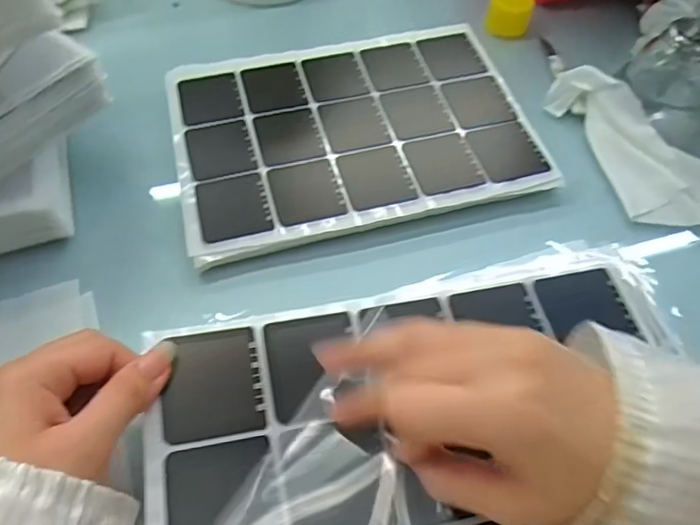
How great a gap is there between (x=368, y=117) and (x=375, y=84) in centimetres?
4.0

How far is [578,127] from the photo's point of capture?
459mm

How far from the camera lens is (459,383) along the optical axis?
0.208m

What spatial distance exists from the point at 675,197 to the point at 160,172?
39.9 centimetres

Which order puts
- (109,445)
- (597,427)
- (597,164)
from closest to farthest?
1. (597,427)
2. (109,445)
3. (597,164)

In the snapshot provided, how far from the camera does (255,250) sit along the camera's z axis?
1.255 ft

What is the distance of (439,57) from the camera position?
493mm

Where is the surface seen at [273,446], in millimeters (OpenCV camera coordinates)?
(-36, 88, 269)

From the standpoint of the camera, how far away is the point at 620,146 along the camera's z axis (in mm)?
429

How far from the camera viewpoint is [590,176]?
43.1cm

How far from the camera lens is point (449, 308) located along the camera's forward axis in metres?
0.318

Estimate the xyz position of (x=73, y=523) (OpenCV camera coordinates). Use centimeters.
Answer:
(-10.6, 10.0, 21.5)

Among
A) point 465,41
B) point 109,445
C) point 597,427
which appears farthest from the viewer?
point 465,41

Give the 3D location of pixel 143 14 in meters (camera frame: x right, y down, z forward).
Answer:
(-0.201, -0.242, 0.547)

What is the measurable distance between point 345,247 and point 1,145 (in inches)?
9.07

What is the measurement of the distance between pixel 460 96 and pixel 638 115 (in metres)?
0.135

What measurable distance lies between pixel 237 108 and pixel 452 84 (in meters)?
0.181

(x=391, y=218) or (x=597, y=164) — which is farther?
(x=597, y=164)

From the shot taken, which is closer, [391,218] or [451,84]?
[391,218]

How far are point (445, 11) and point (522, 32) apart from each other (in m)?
0.089

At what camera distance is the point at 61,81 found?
1.225 feet

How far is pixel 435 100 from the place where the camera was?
46.3 cm
